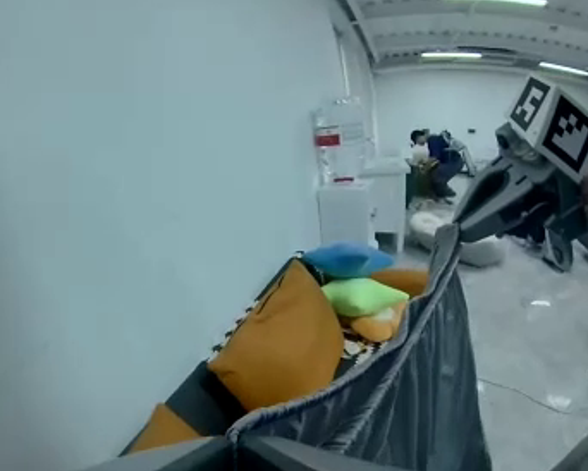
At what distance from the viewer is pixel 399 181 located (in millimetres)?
2741

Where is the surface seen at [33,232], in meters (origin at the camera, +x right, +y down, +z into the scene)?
(-0.398, -0.033, 0.290)

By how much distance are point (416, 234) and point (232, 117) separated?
2.711 m

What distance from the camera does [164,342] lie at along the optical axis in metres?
0.523

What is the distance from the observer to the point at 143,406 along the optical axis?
0.439 m

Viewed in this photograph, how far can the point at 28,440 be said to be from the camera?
0.642 feet

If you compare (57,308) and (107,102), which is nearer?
(57,308)

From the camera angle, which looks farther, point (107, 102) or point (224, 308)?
point (224, 308)

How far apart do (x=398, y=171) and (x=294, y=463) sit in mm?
2938

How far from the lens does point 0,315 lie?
221 mm

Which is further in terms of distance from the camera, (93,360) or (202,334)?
(202,334)

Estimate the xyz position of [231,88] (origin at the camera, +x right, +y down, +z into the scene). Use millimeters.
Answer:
(-184, -494, 834)

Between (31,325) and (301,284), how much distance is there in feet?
2.647

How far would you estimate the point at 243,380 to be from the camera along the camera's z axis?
0.551 meters

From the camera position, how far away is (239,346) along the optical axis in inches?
24.14

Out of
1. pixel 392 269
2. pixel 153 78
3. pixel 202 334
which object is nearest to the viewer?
pixel 153 78

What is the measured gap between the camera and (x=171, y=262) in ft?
1.866

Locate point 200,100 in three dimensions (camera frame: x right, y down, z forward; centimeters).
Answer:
(-24.0, -38.7, 69.0)

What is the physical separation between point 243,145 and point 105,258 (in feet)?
2.010

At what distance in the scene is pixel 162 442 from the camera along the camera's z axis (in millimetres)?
368

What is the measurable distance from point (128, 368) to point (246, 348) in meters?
0.304

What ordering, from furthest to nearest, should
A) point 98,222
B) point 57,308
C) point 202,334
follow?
point 202,334
point 98,222
point 57,308

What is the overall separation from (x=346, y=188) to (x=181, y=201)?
3.829 feet
